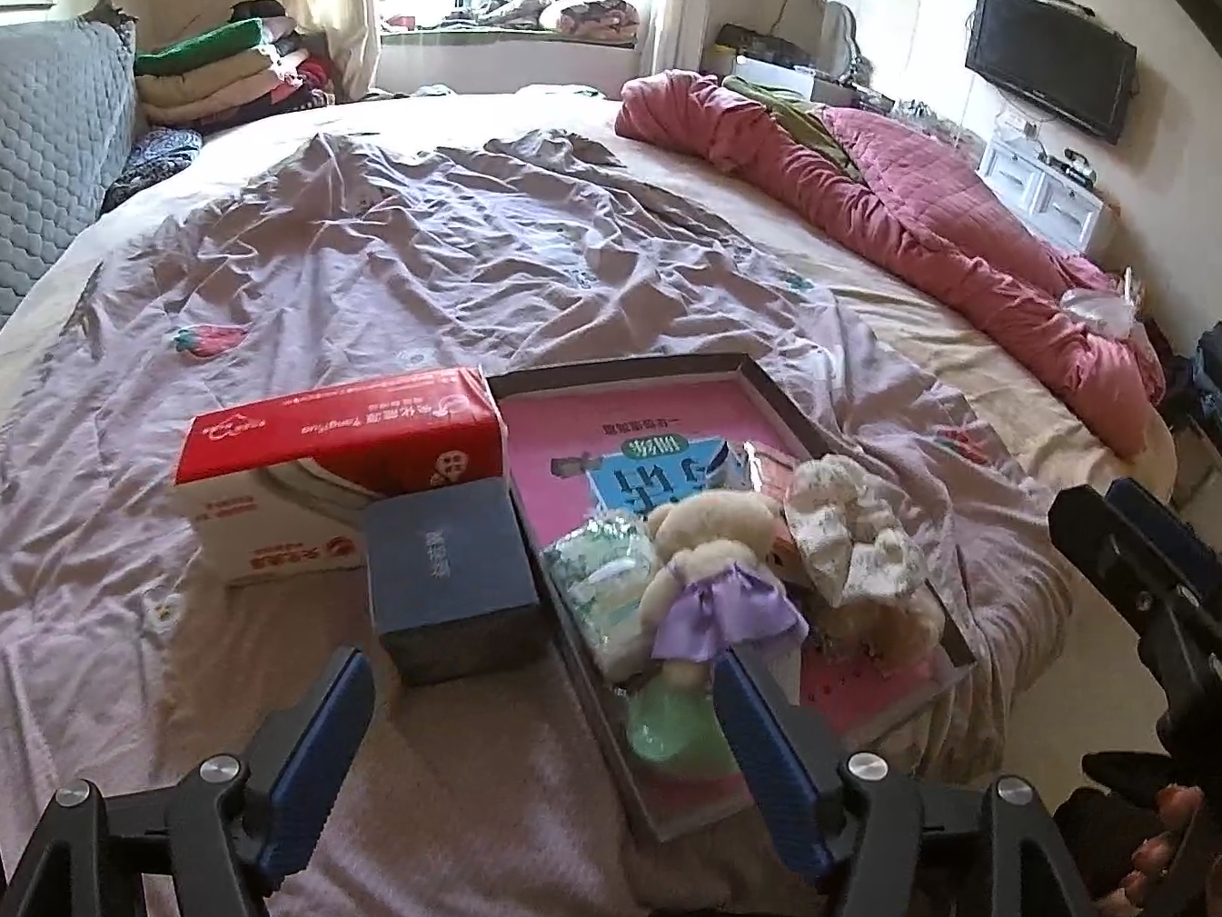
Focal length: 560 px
(1) The dark blue box at column 454, row 576 is fixed. To meet it, should the shallow dark-rimmed box at column 627, row 369 go farther from the camera or closer to the camera? Reply with one of those two words.
Solution: closer
(2) From the viewpoint of the camera, is the dark blue box at column 454, row 576 to the right or left of the floral white scrunchie?
Solution: left
(3) Is the 3 centimeters opening of the gripper wide enough for the dark blue box at column 454, row 576? (yes/no)
Solution: no
